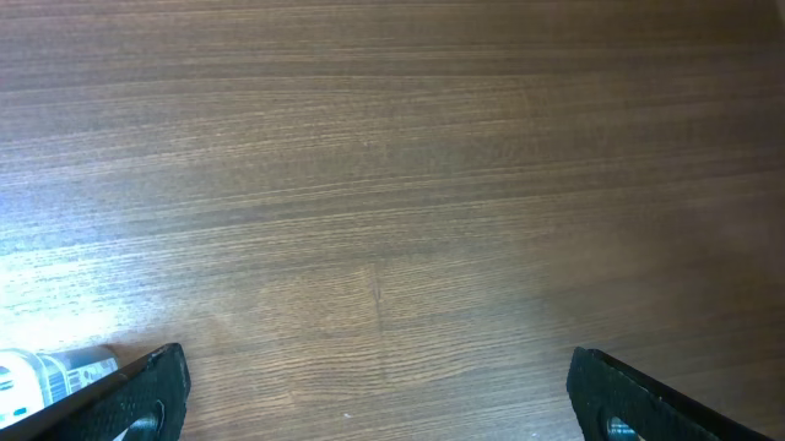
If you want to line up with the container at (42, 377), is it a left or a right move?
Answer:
left
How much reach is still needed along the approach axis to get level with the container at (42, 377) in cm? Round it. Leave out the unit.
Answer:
10
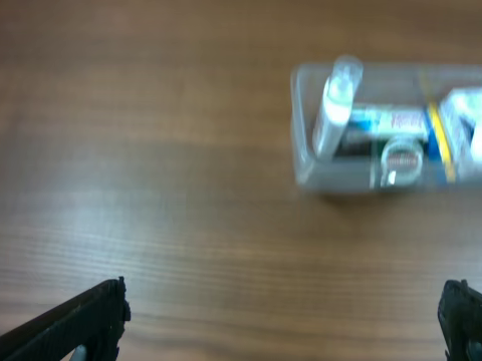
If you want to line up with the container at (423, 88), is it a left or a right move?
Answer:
right
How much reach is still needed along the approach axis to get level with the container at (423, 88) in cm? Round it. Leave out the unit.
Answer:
36
